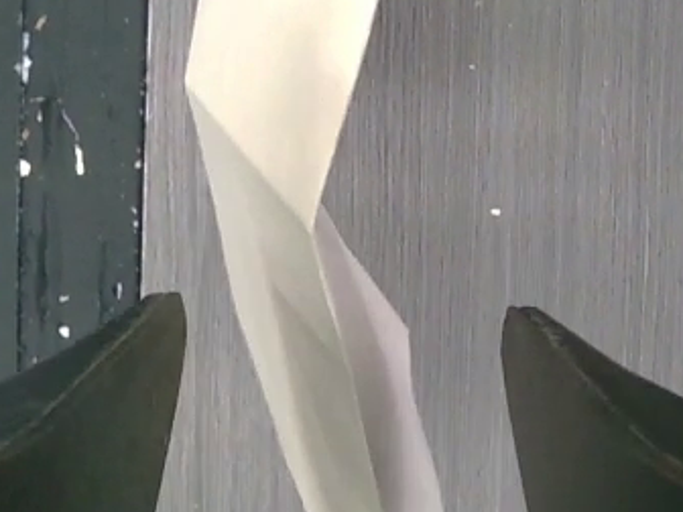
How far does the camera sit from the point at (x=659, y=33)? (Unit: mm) 439 mm
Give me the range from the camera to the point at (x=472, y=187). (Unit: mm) 435 mm
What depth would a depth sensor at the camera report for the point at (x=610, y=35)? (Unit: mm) 435 mm
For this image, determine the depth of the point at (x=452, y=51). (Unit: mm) 425 mm
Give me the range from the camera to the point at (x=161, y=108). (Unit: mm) 410 mm
